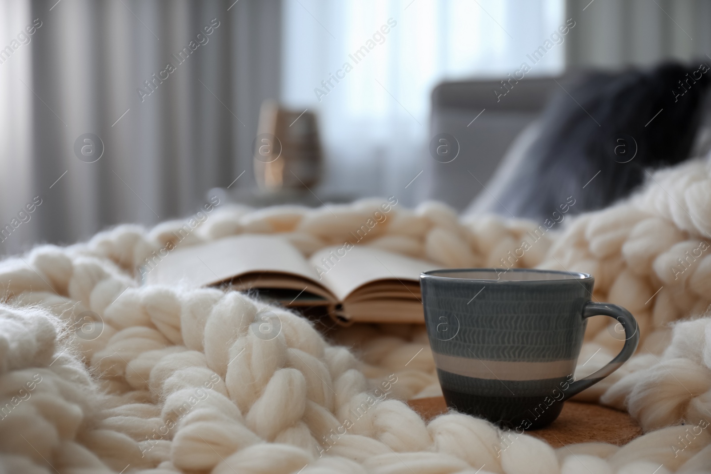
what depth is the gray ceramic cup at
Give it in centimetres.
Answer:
~52.3cm
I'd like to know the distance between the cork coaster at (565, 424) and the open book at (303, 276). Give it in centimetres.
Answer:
~21.7cm
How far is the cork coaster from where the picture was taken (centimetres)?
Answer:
~54.9cm
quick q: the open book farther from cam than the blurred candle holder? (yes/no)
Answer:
no
